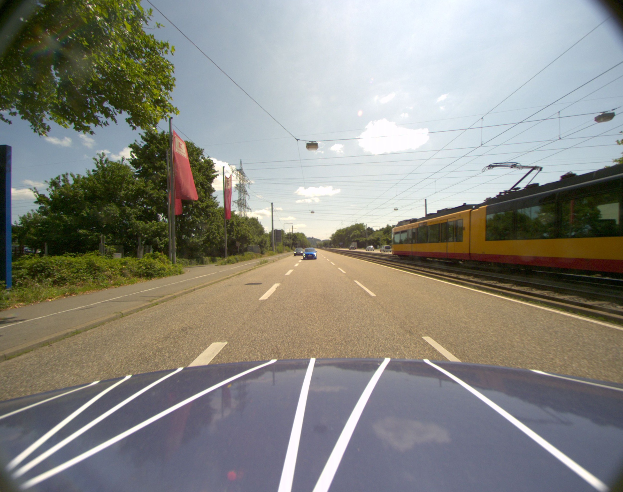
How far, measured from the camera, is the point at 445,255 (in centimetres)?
1433

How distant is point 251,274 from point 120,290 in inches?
258

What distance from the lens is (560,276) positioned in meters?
9.42

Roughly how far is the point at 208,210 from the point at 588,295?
2623cm

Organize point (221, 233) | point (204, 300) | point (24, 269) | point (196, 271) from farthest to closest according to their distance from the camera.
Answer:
1. point (221, 233)
2. point (196, 271)
3. point (24, 269)
4. point (204, 300)

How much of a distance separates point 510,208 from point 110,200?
26.4m

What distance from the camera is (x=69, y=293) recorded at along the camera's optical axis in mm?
7535

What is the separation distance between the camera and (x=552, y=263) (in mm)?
7873

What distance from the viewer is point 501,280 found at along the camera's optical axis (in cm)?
957

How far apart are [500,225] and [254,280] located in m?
12.2

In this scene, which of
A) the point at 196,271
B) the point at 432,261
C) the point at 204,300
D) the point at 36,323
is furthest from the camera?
the point at 432,261

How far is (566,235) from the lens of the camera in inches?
302

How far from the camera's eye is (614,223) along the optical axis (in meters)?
6.22

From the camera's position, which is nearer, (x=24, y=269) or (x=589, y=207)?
(x=24, y=269)

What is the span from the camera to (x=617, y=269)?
6184 mm

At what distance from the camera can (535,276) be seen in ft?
28.7

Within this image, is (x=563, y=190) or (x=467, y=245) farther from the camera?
(x=467, y=245)

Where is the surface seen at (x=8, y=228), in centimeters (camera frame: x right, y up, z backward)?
(-914, 53, -673)

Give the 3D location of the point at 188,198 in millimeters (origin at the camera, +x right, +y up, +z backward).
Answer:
(-7930, 3067, -14261)

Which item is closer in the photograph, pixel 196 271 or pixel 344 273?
pixel 344 273

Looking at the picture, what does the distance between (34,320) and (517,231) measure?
16.3 meters

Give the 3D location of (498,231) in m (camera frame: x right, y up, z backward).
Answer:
(8.78, 0.65, -10.25)

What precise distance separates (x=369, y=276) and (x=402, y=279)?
5.49 ft
